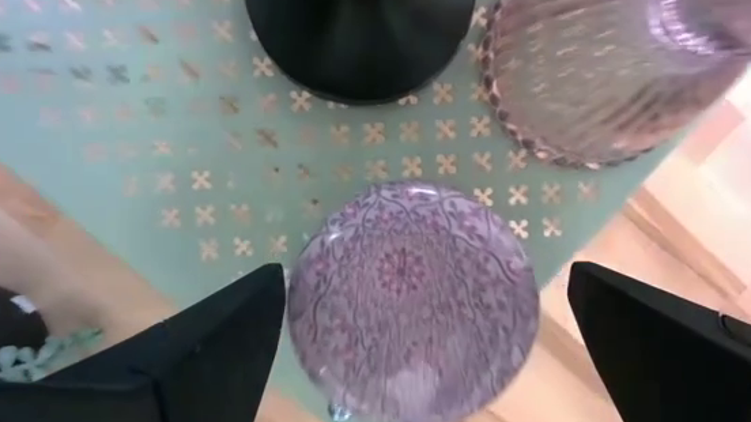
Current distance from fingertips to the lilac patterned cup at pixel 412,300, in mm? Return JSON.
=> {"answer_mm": 9}
